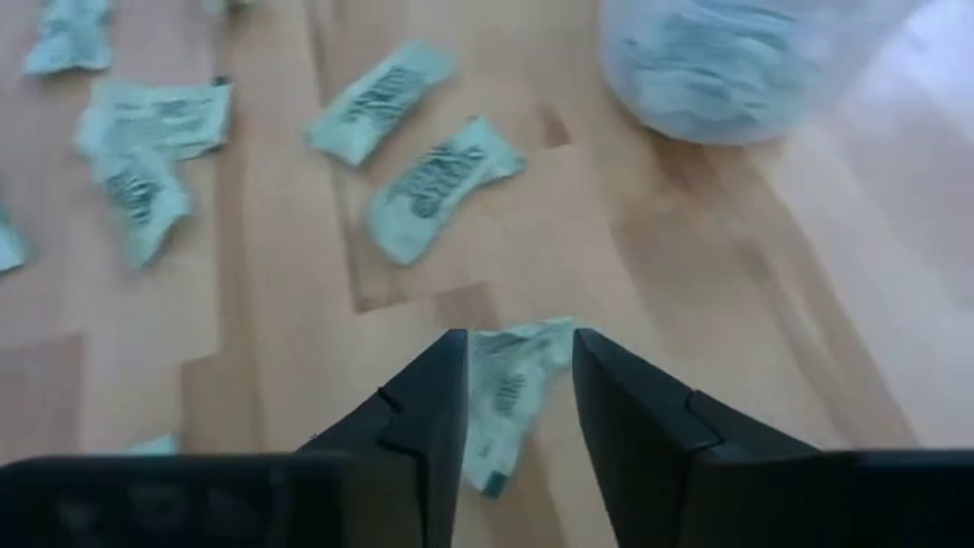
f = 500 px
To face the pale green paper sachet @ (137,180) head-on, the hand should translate 5.4 in to the left and 0.9 in up.
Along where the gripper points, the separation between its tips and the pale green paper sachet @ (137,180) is 3.2 in.
